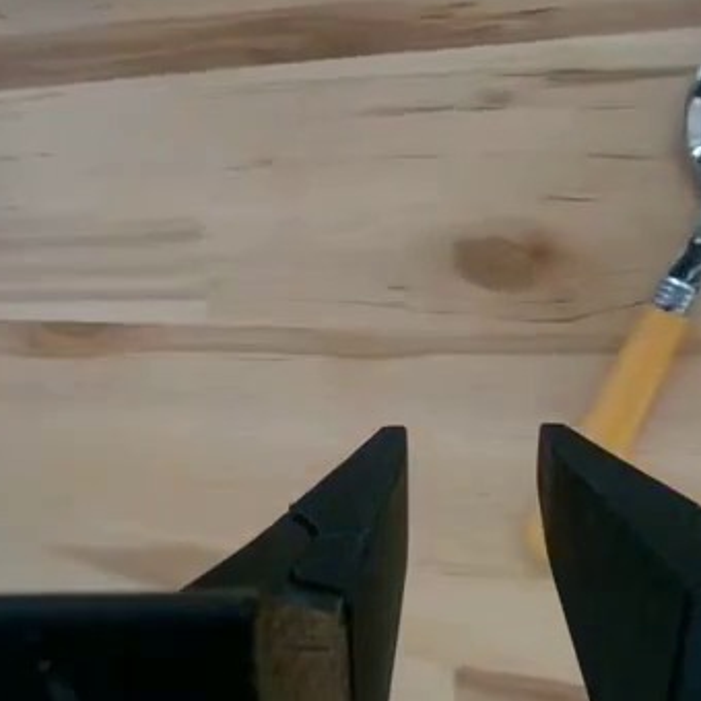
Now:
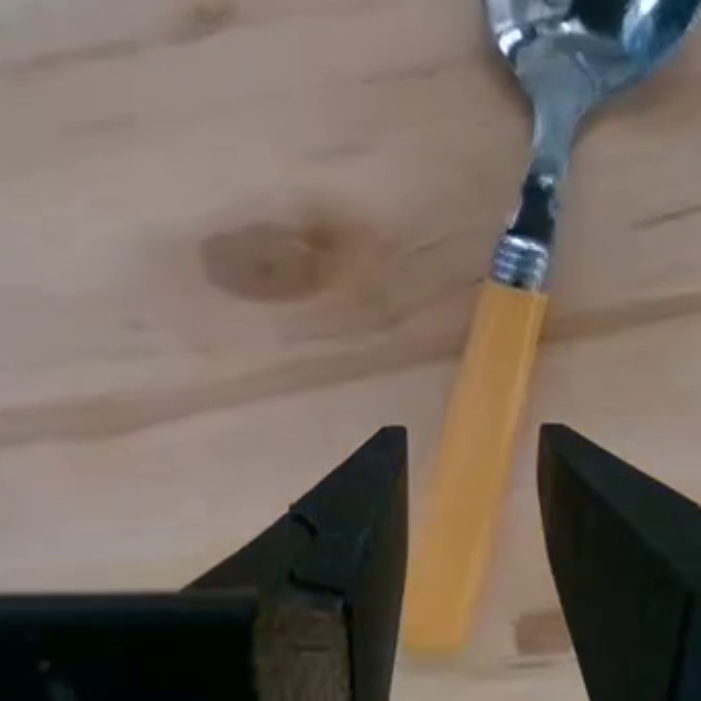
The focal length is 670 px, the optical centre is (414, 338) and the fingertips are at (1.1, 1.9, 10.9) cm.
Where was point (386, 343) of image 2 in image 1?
[568, 333]
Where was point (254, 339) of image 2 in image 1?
[475, 313]
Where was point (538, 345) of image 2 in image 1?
[674, 355]
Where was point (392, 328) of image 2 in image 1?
[574, 324]
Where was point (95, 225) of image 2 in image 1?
[385, 218]
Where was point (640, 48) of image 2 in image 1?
out of view
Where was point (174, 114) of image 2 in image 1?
[456, 156]
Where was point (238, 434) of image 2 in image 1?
[448, 376]
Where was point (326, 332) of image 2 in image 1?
[527, 318]
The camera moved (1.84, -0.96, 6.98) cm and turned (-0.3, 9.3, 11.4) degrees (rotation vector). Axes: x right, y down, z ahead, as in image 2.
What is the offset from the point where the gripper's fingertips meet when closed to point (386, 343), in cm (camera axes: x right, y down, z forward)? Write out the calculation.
In image 1: (568, 333)
Lens distortion: small
With the camera's turn undone = (568, 333) rotated by (0.3, -9.3, -11.4) degrees = (453, 311)
Parallax in x = 453 - 386 = 67 px
Pixels from centre = 453 - 414 = 39 px
Depth = (focal length * move right - pixels from centre * move ahead) / parallax = (670 * 1.84 - 39 * 6.98) / 67 = (1232.8 - 272.22) / 67 = 960.58 / 67 = 14.3 cm
Right of the camera = (x - centre x) * depth / focal length = (386 - 414) * 14.3 / 670 = -0.6 cm
Down from the camera = (y - centre y) * depth / focal length = (343 - 338) * 14.3 / 670 = 0.1 cm
Offset = (right, down, depth) - fingertips = (-0.6, 0.1, 14.3) - (1.1, 1.9, 10.9) = (-1.7, -1.8, 3.4) cm
Between the fingers? no
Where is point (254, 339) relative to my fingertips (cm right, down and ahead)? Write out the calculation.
In image 1: (475, 313)
Lens distortion: small
With the camera's turn undone = (475, 313) rotated by (0.3, -9.3, -11.4) degrees = (360, 309)
Parallax in x = 360 - 254 = 106 px
Pixels from centre = 360 - 414 = -54 px
Depth = (focal length * move right - pixels from centre * move ahead) / parallax = (670 * 1.84 - (-54) * 6.98) / 106 = (1232.8 - (-376.92)) / 106 = 1609.72 / 106 = 15.2 cm
Right of the camera = (x - centre x) * depth / focal length = (254 - 414) * 15.2 / 670 = -3.6 cm
Down from the camera = (y - centre y) * depth / focal length = (339 - 338) * 15.2 / 670 = 0.0 cm
Offset = (right, down, depth) - fingertips = (-3.6, 0.0, 15.2) - (1.1, 1.9, 10.9) = (-4.7, -1.9, 4.3) cm
Between the fingers? no
